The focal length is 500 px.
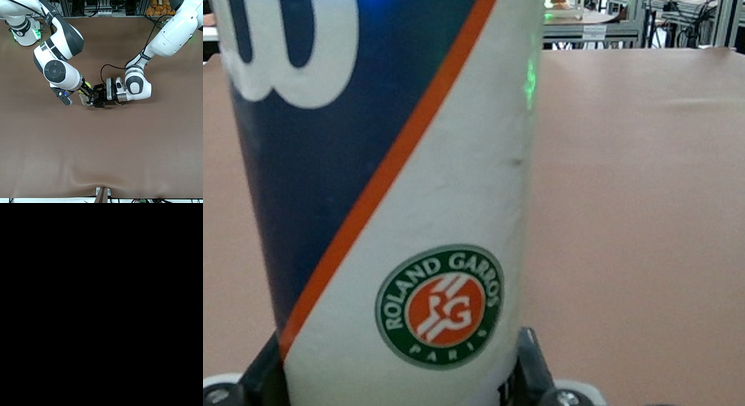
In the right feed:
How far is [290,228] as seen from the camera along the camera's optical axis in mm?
93

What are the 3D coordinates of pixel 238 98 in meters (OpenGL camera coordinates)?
(-0.043, 0.019, -0.088)

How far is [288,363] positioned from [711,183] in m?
0.435

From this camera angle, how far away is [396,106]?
0.080 meters

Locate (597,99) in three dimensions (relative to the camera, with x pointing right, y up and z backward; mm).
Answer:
(179, 152, -736)

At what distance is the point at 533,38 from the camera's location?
0.089m

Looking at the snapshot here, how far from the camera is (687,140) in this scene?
0.567m

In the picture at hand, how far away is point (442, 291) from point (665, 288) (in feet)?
0.829

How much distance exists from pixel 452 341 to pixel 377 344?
0.050ft

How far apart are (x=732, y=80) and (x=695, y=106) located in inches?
8.03

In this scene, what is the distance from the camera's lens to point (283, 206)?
0.091 meters

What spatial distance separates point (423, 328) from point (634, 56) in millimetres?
1087

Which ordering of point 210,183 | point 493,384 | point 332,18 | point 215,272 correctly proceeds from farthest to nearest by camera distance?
point 210,183 → point 215,272 → point 493,384 → point 332,18

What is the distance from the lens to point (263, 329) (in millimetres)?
272

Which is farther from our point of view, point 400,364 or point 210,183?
point 210,183

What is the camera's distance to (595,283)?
32.0 cm

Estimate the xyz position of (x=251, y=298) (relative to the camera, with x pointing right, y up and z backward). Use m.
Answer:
(-0.136, -0.058, -0.297)

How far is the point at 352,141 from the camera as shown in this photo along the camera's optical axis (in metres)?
0.082

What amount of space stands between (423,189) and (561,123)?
0.556m

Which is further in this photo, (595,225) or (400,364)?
(595,225)

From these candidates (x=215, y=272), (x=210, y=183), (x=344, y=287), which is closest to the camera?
(x=344, y=287)

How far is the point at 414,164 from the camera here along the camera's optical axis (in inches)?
3.34
